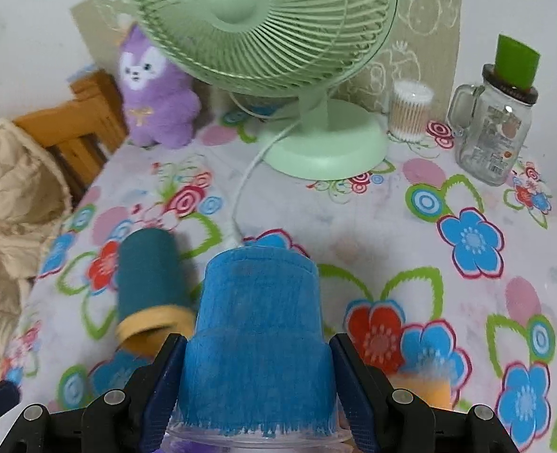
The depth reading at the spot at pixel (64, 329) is 0.251 metres.
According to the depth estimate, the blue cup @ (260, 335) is 0.089 metres from the camera.
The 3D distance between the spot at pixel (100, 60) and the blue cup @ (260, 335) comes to 0.563 metres.
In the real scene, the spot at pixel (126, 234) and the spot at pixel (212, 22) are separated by 0.261 metres, point to point.
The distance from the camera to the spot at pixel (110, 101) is 0.431 metres.
